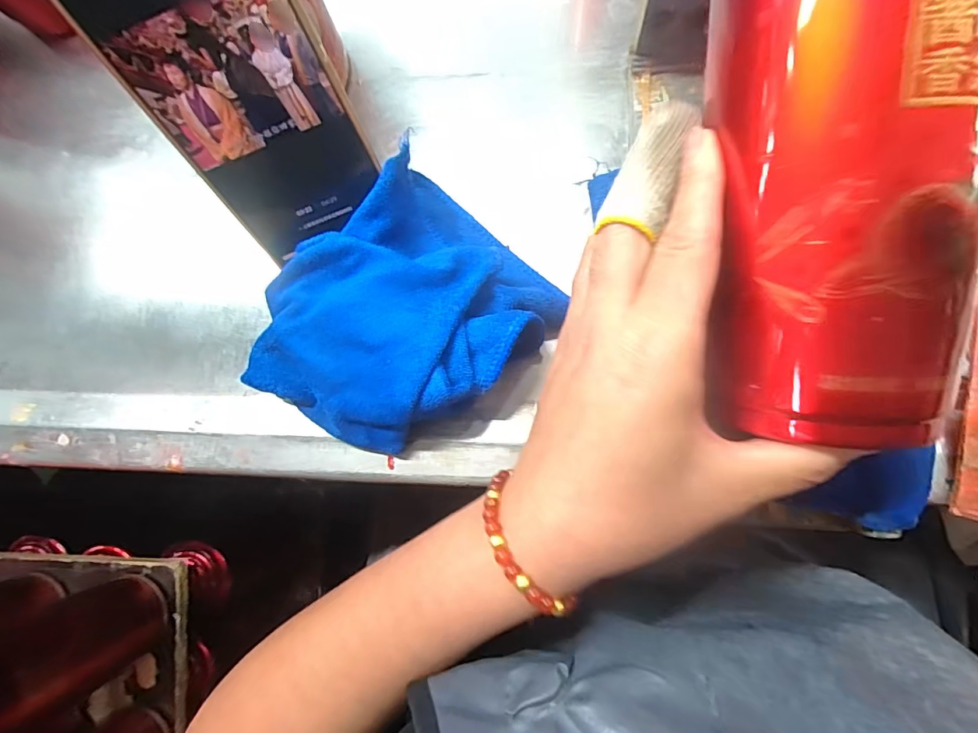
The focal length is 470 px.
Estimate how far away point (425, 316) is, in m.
0.218
